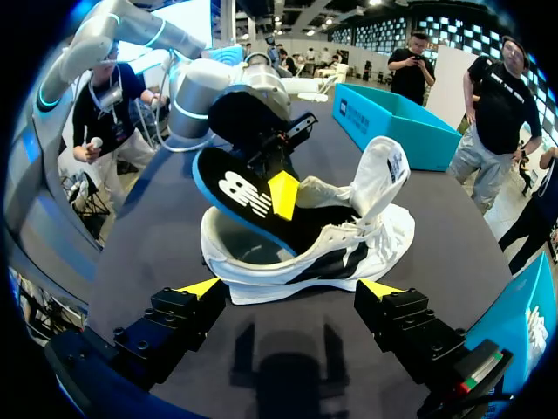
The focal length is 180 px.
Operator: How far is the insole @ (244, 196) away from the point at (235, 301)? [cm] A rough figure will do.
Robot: 14 centimeters
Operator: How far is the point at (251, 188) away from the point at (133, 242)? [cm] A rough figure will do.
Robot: 30 centimeters
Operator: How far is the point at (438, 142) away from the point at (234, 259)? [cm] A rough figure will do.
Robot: 53 centimeters
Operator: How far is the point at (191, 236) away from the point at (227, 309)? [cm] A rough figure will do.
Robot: 14 centimeters
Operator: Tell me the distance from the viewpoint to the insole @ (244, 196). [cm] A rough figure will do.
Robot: 13 centimeters
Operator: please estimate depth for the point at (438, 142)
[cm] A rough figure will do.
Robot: 34 centimeters
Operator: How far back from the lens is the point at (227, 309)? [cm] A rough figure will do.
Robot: 20 centimeters
